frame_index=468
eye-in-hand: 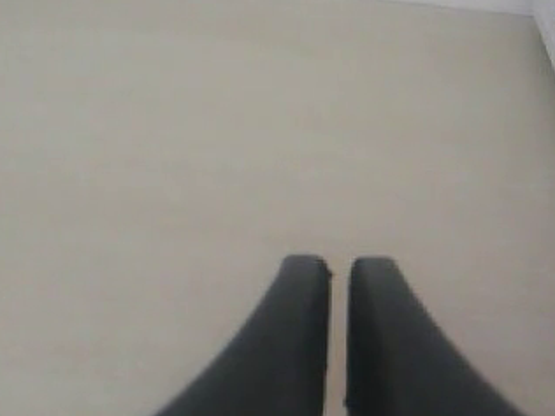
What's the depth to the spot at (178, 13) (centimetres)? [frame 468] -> 62.9 cm.
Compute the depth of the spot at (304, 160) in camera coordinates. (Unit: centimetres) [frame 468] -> 48.7 cm.
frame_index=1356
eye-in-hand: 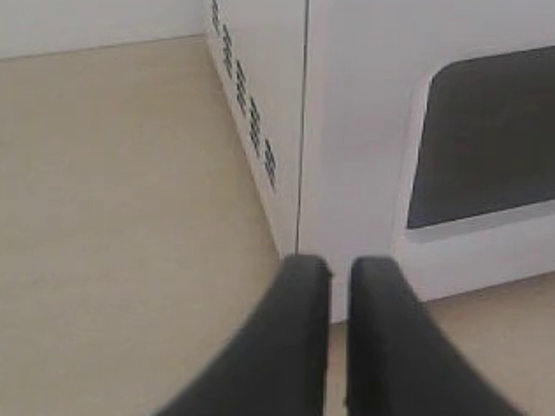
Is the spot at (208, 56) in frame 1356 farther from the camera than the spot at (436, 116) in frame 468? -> Yes.
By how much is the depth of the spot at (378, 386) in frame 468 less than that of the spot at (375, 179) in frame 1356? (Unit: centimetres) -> 33.6 cm.
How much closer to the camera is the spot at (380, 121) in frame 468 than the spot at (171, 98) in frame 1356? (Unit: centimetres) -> 15.1 cm.
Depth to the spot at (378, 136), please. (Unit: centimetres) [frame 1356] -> 39.6 cm.
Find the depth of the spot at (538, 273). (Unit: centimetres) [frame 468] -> 41.7 cm.
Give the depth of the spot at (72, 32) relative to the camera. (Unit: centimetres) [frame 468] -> 59.6 cm.
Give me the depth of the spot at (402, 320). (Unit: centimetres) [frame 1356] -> 9.8 cm.
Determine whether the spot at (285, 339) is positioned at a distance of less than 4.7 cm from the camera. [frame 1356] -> No.
